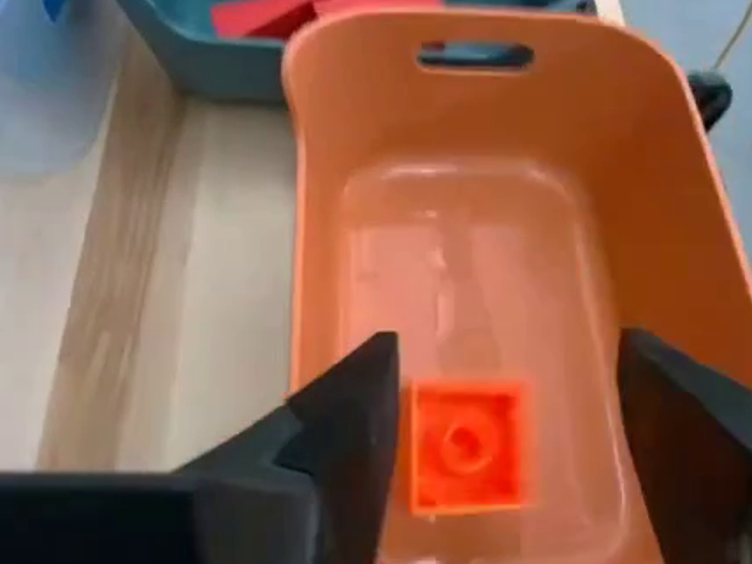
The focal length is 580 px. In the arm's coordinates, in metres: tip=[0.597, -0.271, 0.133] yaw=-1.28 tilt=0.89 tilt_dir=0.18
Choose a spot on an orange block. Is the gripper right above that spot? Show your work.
Orange block: pixel (466, 445)
Spot straight below the gripper: (431, 472)
Error right in the image ≈ 0.008 m
Error up in the image ≈ 0.003 m
Image right, in the arm's axes = (cos(yaw), sin(yaw)) = (cos(-1.28), sin(-1.28)) = (0.287, -0.958)
Image up, in the arm's axes = (-sin(yaw), cos(yaw)) = (0.958, 0.287)
Move = error right · image right + error up · image up = 0.008 · (0.287, -0.958) + 0.003 · (0.958, 0.287) = (0.005, -0.007) m
Target = tip + move = (0.597, -0.271) + (0.005, -0.007) = (0.602, -0.278) m
Distance to move = √(0.005² + (-0.007)²) = 0.009 m
Lined up (within 0.02 m)? 0.009 < 0.02, so yes
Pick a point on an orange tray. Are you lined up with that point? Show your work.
Orange tray: pixel (673, 241)
Spot straight below the gripper: (431, 472)
Error right in the image ≈ 0.080 m
Error up in the image ≈ 0.073 m
Image right, in the arm's axes = (cos(yaw), sin(yaw)) = (cos(-1.28), sin(-1.28)) = (0.287, -0.958)
Image up, in the arm's axes = (-sin(yaw), cos(yaw)) = (0.958, 0.287)
Move = error right · image right + error up · image up = 0.080 · (0.287, -0.958) + 0.073 · (0.958, 0.287) = (0.093, -0.056) m
Target = tip + move = (0.597, -0.271) + (0.093, -0.056) = (0.690, -0.327) m
Distance to move = √(0.093² + (-0.056)²) = 0.109 m
Lined up (within 0.02 m)? 0.109 ≥ 0.02, so no
